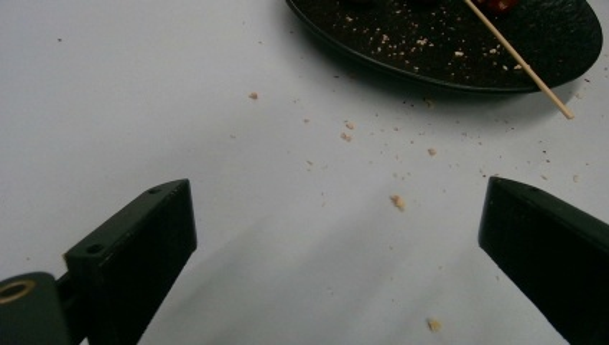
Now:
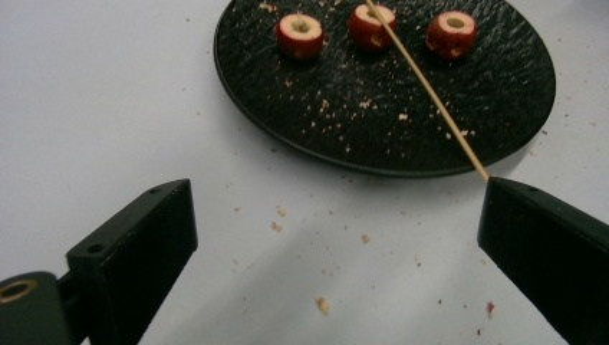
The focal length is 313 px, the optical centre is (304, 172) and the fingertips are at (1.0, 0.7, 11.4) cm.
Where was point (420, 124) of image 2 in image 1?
[475, 60]
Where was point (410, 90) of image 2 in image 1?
[462, 35]
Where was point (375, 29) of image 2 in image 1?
out of view
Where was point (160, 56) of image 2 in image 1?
out of view
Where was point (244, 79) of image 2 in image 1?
[310, 9]
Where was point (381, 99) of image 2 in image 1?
[436, 40]
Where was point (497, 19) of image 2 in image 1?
out of view
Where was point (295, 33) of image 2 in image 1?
out of view
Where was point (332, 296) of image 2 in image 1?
[406, 197]
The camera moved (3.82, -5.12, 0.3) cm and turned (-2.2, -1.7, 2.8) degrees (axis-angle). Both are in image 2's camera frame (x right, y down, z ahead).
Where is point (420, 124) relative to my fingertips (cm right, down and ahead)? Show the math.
Same point in image 1: (475, 60)
Lens distortion: small
Corrected for the turn = (475, 60) rotated by (2.2, 1.7, -2.8) degrees = (484, 35)
Parallax in y = 35 - 124 = -89 px
Pixels from centre = 35 - 172 = -137 px
Depth = (focal length * move down - pixels from centre * move ahead) / parallax = (313 * (-5.12) - (-137) * 0.3) / (-89) = (-1602.56 - (-41.1)) / (-89) = -1561.46 / (-89) = 17.5 cm
Right of the camera = (x - centre x) * depth / focal length = (420 - 304) * 17.5 / 313 = 6.5 cm
Down from the camera = (y - centre y) * depth / focal length = (124 - 172) * 17.5 / 313 = -2.7 cm
From the fingertips = (right, down, depth) - fingertips = (6.5, -2.7, 17.5) - (1.0, 0.7, 11.4) = (5.5, -3.4, 6.1) cm
Would the fingertips close on that exact spot? no
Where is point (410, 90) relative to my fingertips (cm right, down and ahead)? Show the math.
Same point in image 1: (462, 35)
Lens distortion: small
Corrected for the turn = (462, 35) rotated by (2.2, 1.7, -2.8) degrees = (469, 10)
Parallax in y = 10 - 90 = -80 px
Pixels from centre = 10 - 172 = -162 px
Depth = (focal length * move down - pixels from centre * move ahead) / parallax = (313 * (-5.12) - (-162) * 0.3) / (-80) = (-1602.56 - (-48.6)) / (-80) = -1553.96 / (-80) = 19.4 cm
Right of the camera = (x - centre x) * depth / focal length = (410 - 304) * 19.4 / 313 = 6.6 cm
Down from the camera = (y - centre y) * depth / focal length = (90 - 172) * 19.4 / 313 = -5.1 cm
From the fingertips = (right, down, depth) - fingertips = (6.6, -5.1, 19.4) - (1.0, 0.7, 11.4) = (5.6, -5.8, 8.0) cm
Would the fingertips close on that exact spot? no
